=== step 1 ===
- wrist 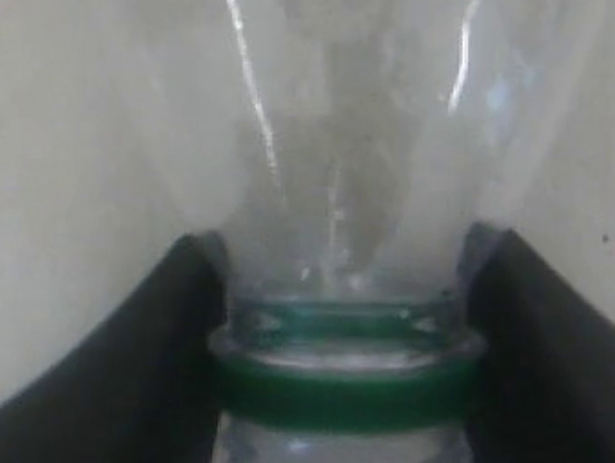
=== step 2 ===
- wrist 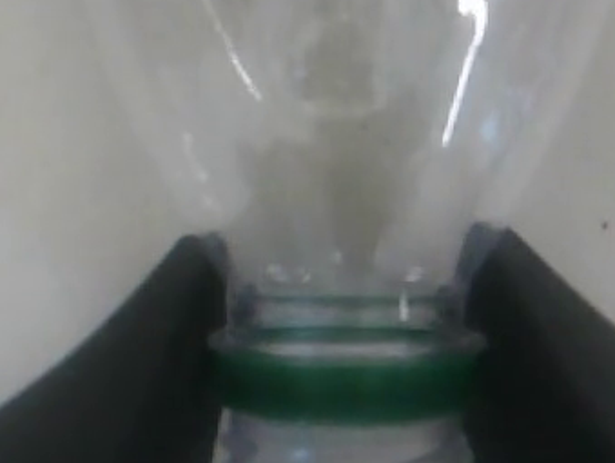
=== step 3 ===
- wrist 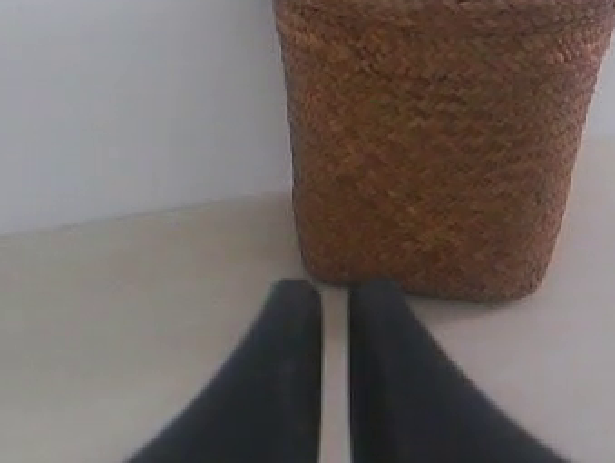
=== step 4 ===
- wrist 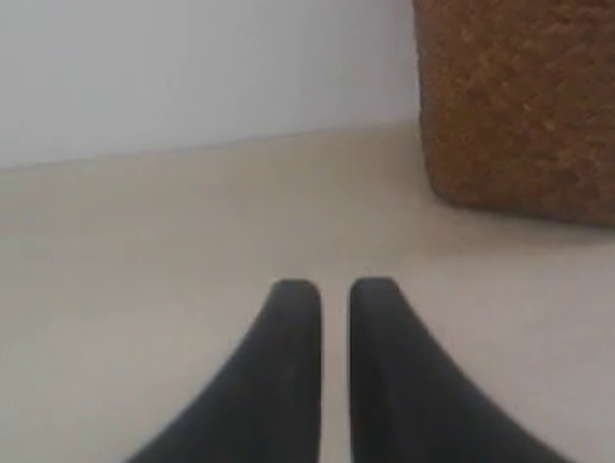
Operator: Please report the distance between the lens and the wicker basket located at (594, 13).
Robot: About 45.9 centimetres.
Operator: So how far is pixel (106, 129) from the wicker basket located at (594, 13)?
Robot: About 36.2 centimetres.
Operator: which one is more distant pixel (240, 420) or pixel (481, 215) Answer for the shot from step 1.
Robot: Pixel (481, 215).
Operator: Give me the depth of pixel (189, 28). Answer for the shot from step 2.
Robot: About 14.5 centimetres.
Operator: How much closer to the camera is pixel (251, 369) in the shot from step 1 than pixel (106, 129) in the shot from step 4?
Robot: 55.4 centimetres.
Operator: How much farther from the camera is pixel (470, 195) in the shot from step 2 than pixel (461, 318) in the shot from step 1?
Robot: 2.9 centimetres.
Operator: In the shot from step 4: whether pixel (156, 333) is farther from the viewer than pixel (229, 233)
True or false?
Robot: False.
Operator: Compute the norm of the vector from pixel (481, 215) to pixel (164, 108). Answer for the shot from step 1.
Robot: About 5.4 centimetres.
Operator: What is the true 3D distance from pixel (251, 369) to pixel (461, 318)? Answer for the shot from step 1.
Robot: About 2.7 centimetres.
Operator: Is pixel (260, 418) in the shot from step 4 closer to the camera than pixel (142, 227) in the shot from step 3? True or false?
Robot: True.
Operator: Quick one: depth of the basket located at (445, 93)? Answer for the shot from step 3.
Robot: About 49.2 centimetres.
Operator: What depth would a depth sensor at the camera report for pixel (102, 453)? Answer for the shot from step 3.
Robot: About 48.7 centimetres.
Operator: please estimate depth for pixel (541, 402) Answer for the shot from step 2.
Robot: About 8.4 centimetres.
